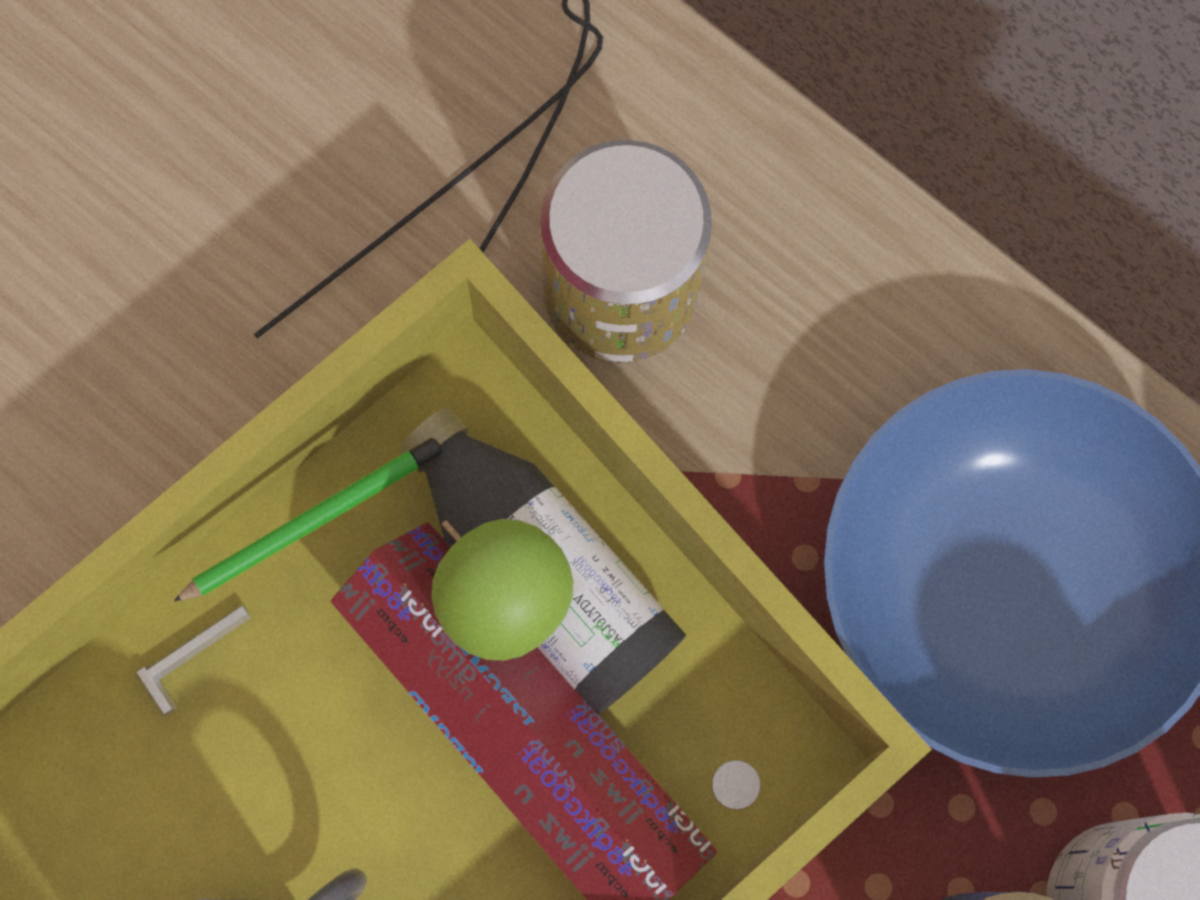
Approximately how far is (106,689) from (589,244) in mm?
303

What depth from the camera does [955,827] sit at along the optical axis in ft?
3.185

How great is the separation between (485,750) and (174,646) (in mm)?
160

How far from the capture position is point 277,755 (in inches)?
38.18

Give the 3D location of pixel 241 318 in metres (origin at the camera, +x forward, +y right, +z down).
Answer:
(1.015, -0.171, -0.063)

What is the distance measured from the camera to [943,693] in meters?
0.971

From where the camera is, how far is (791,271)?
3.361ft

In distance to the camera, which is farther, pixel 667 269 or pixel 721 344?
pixel 721 344

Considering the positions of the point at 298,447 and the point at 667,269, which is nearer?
the point at 667,269

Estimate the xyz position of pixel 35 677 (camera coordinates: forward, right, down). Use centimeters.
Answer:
(96.0, -25.4, 10.3)

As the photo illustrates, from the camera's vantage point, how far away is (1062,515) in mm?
997

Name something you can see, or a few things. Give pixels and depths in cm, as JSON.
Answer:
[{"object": "bowl", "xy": [1022, 572], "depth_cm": 99.2}, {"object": "hex key", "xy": [183, 655], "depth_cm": 97.2}]

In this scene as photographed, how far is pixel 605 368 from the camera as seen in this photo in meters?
1.013

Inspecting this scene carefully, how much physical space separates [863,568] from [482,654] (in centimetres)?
19.0

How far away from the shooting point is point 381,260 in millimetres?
1023

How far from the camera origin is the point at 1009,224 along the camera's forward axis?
154.2 centimetres

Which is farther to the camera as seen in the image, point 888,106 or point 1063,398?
point 888,106

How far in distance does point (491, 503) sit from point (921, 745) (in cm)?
21.4
